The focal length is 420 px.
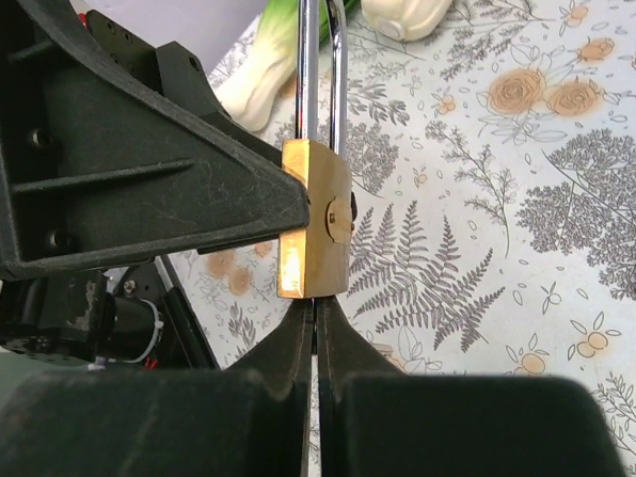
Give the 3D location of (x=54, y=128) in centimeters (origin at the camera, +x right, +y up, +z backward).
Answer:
(-7.8, 3.2, -12.4)

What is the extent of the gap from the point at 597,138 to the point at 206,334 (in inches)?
13.98

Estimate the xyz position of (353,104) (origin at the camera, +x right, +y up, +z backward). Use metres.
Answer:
(0.034, 0.128, -0.401)

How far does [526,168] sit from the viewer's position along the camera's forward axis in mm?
288

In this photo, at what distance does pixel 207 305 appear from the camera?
1.364 ft

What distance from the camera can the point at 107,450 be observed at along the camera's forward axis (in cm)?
3.1

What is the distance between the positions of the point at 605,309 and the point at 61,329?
380 millimetres

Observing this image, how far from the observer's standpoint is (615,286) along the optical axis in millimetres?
236

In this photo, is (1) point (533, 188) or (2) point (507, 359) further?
(1) point (533, 188)

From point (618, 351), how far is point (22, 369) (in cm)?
69.0

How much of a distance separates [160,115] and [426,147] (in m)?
0.262

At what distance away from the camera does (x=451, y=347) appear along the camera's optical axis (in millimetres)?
274

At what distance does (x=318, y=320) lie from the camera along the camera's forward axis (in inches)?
4.52

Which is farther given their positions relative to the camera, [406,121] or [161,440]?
[406,121]

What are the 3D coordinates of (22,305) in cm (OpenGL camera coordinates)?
(-23.0, -5.2, -32.4)

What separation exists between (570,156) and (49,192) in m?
0.292

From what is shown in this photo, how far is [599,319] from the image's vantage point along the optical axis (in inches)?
9.25

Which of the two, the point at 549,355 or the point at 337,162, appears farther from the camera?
the point at 549,355

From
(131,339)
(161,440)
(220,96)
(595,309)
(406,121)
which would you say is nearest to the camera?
(161,440)

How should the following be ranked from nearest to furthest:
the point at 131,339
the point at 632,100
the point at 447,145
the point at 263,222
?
1. the point at 263,222
2. the point at 632,100
3. the point at 447,145
4. the point at 131,339

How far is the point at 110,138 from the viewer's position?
4.74 inches

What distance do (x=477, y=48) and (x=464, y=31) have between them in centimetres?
2.6

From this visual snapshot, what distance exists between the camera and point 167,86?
0.195 metres
